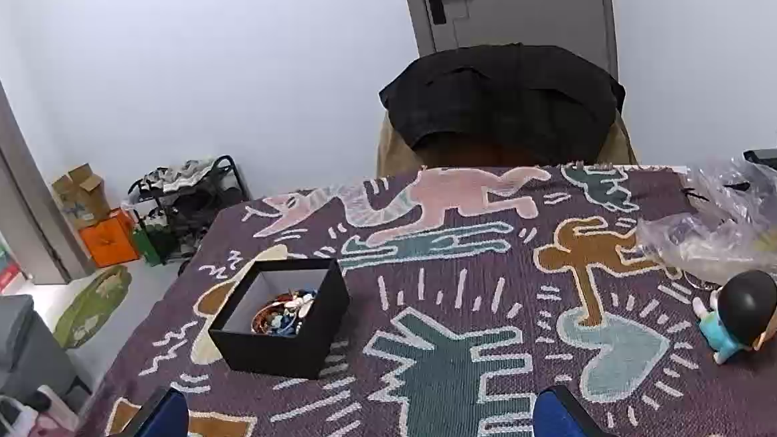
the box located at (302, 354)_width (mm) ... 126
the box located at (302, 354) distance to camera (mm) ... 362
